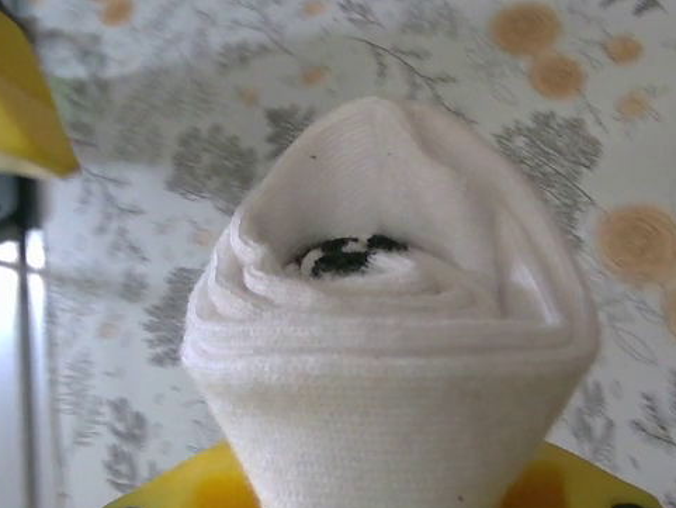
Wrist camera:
Operator: camera to the point at (218, 435) distance pls
(Unit: cm)
Robot: Roughly 27.2 cm.
Operator: Need depth of the core at (349, 255) from the camera. (Unit: cm)
Robot: Roughly 7.3 cm.
Operator: What's the range from the camera to the point at (621, 415) in cm?
Robot: Roughly 22.6 cm.
